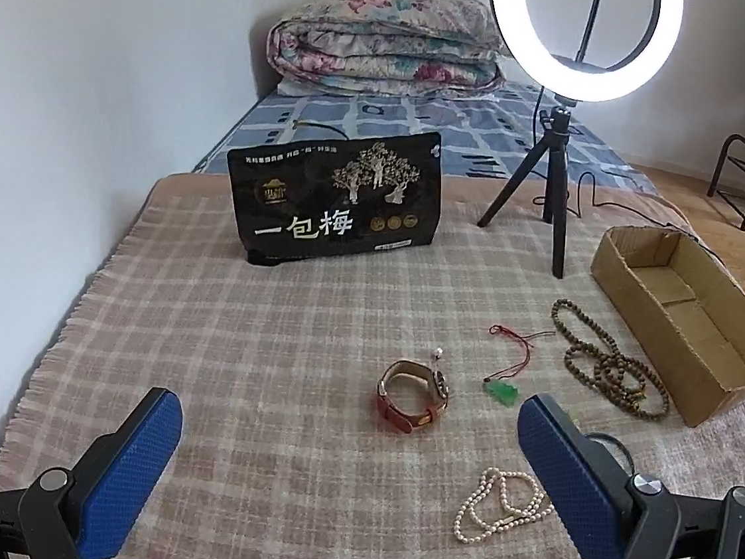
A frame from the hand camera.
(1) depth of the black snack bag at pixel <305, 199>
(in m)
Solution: I'd estimate 0.444 metres.
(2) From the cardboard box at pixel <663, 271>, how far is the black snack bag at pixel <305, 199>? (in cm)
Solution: Around 49.7 centimetres, point to point.
